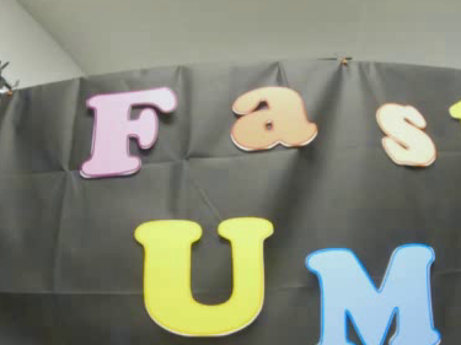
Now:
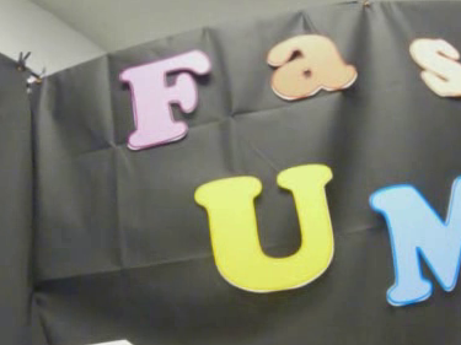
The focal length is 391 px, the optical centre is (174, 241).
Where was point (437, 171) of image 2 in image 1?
[378, 238]
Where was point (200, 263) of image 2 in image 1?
[130, 299]
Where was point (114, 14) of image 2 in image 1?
[100, 37]
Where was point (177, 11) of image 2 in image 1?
[161, 44]
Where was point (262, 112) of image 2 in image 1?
[216, 158]
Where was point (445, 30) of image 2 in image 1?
[418, 97]
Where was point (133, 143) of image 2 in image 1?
[85, 170]
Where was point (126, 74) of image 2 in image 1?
[93, 100]
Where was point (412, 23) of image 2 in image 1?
[386, 87]
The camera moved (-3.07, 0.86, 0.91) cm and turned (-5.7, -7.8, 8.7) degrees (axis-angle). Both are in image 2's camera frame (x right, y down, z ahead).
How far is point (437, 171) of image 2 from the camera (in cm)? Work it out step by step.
Same point in image 1: (378, 238)
Lens distortion: too large to triangulate
Depth by eye ≈ 82.4 cm
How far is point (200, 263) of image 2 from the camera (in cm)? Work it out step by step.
Same point in image 1: (130, 299)
Lens distortion: too large to triangulate
Depth by eye ≈ 97.8 cm
